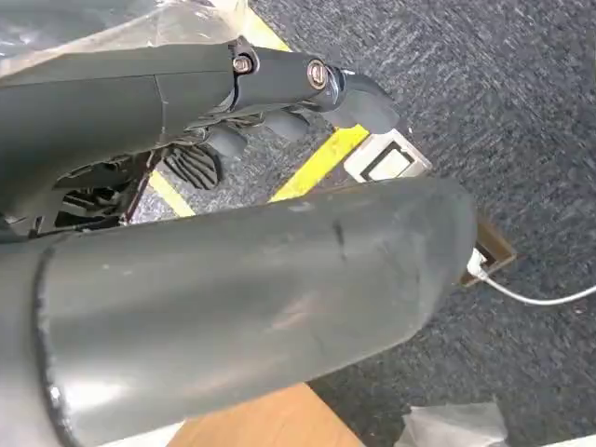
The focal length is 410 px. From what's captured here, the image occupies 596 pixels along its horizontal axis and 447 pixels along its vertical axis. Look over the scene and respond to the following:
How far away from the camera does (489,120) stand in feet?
2.202

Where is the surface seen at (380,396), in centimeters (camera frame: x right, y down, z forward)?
(21.0, 44.2, 103.6)

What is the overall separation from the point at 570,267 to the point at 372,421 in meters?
0.648

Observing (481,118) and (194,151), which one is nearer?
(481,118)

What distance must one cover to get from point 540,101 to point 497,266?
0.299 metres

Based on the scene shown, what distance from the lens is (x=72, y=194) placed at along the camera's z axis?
0.461 m

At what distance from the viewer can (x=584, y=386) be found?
0.809m

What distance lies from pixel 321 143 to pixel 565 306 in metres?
0.544

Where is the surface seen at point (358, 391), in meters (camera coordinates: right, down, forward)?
(0.159, 0.440, 1.060)

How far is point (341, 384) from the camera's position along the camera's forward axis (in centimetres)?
107.6

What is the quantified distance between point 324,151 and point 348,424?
0.780m

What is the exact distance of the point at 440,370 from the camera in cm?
92.6

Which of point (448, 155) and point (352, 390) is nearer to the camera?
point (448, 155)

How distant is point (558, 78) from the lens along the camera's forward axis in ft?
2.004

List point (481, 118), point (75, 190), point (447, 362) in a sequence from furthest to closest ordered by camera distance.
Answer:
1. point (447, 362)
2. point (481, 118)
3. point (75, 190)

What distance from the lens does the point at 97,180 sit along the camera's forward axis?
1.530ft

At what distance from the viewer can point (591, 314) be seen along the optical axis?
0.743m

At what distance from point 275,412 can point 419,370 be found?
1.214ft

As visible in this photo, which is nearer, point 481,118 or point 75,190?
point 75,190

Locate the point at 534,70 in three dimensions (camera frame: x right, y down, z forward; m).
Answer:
(0.353, -0.230, 0.618)

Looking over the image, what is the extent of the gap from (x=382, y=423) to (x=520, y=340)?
17.82 inches

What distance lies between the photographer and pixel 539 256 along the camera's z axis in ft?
2.403

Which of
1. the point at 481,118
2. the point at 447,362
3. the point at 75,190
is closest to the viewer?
the point at 75,190
